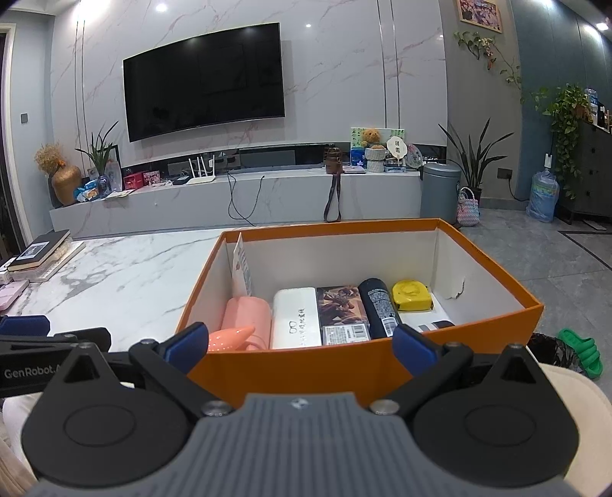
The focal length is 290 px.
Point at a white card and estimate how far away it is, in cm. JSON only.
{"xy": [242, 267], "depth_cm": 31.5}
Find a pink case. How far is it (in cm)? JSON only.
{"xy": [245, 317], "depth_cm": 28.9}
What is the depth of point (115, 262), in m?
0.552
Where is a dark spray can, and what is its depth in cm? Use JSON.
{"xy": [379, 306], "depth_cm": 32.8}
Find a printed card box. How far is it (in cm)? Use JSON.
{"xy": [342, 310], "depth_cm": 33.9}
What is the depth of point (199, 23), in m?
1.432
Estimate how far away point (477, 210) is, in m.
1.642
